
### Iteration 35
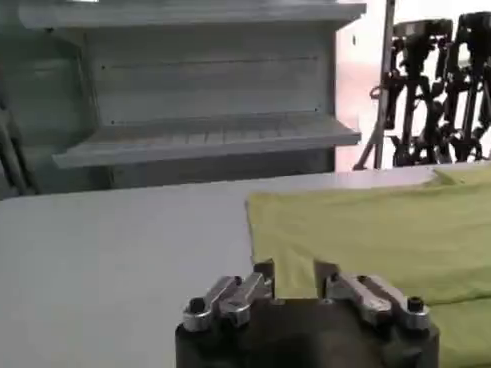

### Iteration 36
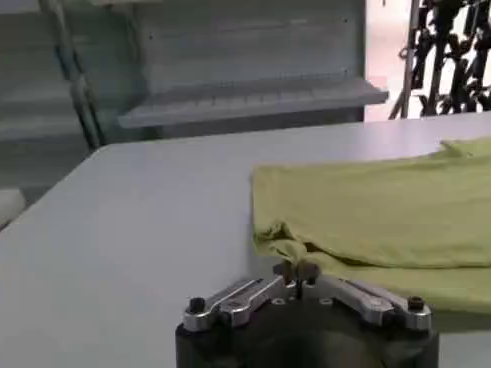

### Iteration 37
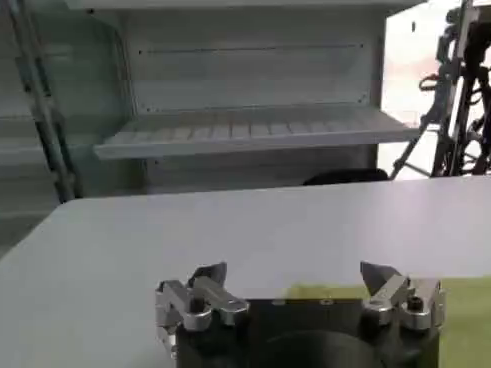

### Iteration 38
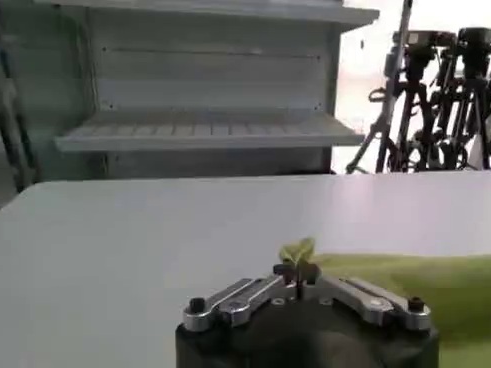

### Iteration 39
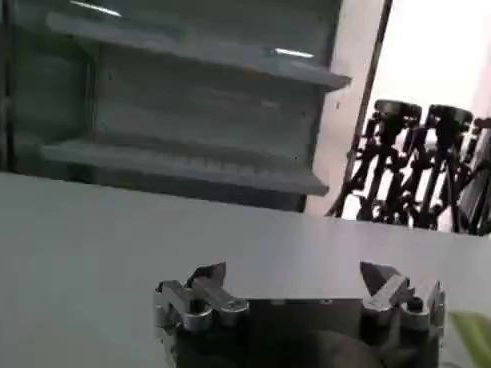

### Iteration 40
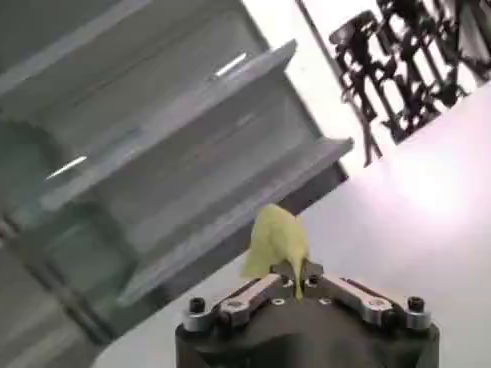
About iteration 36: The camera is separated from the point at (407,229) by 1.0 feet.
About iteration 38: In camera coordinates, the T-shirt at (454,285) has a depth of 0.8 feet.
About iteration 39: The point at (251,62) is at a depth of 3.3 feet.
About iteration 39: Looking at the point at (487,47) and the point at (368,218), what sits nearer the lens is the point at (368,218).
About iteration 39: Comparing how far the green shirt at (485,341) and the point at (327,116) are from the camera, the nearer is the green shirt at (485,341).
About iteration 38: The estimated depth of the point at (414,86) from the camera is 3.7 feet.
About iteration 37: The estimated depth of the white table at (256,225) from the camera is 1.2 feet.
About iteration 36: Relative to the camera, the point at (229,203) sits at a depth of 1.3 feet.
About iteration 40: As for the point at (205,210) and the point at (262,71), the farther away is the point at (205,210).
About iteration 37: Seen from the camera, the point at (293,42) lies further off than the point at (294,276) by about 2.8 feet.
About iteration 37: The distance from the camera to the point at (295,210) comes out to 1.3 feet.
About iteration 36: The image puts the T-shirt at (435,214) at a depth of 1.1 feet.
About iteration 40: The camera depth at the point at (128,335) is 1.9 feet.
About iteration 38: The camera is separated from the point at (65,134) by 3.3 feet.
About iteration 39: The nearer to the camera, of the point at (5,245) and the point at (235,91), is the point at (5,245).
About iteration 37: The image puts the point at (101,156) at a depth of 3.0 feet.
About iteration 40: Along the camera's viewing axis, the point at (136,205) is 4.5 feet out.
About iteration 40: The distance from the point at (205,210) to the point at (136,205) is 0.9 feet.
